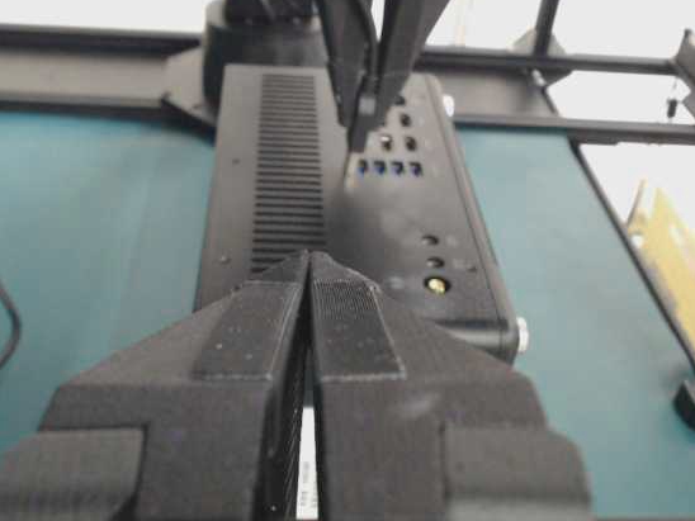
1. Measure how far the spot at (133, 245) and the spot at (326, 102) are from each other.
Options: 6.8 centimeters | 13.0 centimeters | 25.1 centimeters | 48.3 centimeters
25.1 centimeters
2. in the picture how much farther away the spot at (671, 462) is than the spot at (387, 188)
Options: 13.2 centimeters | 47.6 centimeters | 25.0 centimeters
13.2 centimeters
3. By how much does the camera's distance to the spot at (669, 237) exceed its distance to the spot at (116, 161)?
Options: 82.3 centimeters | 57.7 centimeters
82.3 centimeters
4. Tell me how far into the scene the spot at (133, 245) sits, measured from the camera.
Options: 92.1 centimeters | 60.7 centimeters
60.7 centimeters
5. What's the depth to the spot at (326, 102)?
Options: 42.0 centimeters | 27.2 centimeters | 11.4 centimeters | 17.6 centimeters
42.0 centimeters
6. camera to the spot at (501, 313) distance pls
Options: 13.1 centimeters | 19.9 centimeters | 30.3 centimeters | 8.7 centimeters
30.3 centimeters
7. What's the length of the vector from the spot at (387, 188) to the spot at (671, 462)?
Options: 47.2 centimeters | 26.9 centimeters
26.9 centimeters
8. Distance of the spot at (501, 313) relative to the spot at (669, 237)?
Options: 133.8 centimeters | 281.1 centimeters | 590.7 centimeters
133.8 centimeters
